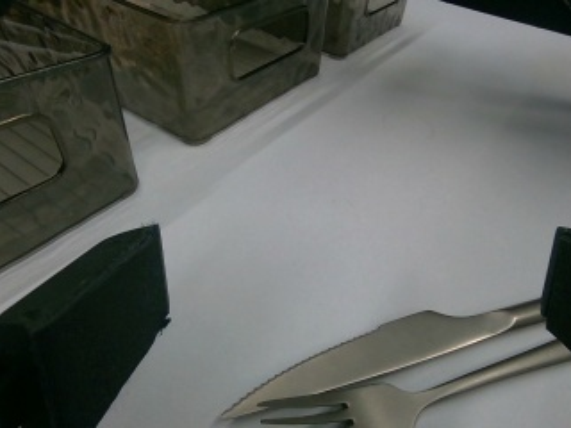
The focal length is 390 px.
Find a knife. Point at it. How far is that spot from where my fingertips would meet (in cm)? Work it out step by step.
Where the fingertips would meet: pixel (352, 239), depth ≈ 11.4 cm
Knife: pixel (425, 334), depth ≈ 17.3 cm
Ahead = object depth - fingertip depth = 17.3 - 11.4 = 5.9 cm
Right of the fingertips ≈ 3.8 cm
Down from the fingertips ≈ 4.6 cm
Total distance = sqrt(ahead^2 + right^2 + down^2) = sqrt(5.9^2 + 3.8^2 + 4.6^2) = 8.4 cm
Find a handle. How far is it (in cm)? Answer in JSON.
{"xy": [552, 353], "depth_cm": 17.2}
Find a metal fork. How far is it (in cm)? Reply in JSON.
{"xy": [379, 405], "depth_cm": 14.9}
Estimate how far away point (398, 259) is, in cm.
20.3
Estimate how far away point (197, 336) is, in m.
0.161
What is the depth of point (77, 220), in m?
0.188
